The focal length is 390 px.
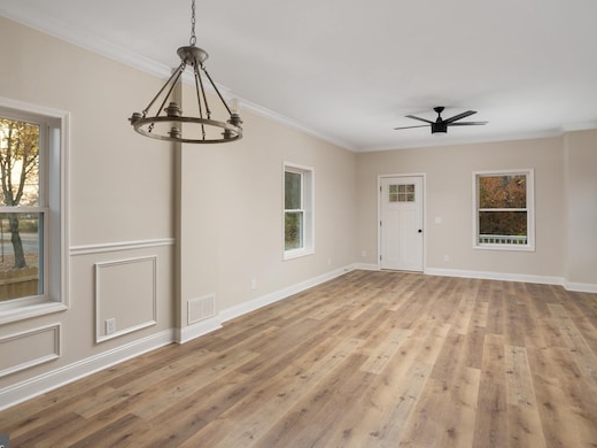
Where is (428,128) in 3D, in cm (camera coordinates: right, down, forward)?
(209, -154, 617)

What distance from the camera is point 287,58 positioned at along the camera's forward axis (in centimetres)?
344

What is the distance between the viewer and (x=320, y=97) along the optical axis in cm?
462

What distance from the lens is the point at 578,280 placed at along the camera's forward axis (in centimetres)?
607

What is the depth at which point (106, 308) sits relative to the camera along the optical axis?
3194 mm

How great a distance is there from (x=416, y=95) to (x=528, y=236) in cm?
387

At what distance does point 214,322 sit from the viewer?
4198 millimetres

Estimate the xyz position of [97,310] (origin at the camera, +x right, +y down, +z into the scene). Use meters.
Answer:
(-1.61, 0.69, 3.11)

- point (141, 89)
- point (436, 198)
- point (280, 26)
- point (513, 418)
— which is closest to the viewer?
point (513, 418)

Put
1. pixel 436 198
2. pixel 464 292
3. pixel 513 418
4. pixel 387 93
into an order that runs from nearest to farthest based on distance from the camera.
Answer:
pixel 513 418 < pixel 387 93 < pixel 464 292 < pixel 436 198

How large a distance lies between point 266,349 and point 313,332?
2.19ft

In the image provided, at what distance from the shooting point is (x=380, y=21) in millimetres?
2760

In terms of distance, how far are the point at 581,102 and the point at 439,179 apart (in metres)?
2.82

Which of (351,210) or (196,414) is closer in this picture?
(196,414)

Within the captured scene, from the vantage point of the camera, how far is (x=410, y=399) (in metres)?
2.67

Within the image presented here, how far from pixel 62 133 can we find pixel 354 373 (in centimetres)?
286

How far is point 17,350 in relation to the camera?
2624 mm

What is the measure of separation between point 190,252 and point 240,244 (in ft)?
3.35

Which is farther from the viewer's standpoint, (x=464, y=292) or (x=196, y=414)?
(x=464, y=292)

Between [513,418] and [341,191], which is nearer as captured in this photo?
[513,418]

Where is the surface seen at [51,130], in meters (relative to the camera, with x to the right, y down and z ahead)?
(-1.86, -0.71, 2.89)

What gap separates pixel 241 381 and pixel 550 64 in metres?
3.89

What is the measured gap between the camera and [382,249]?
8035mm
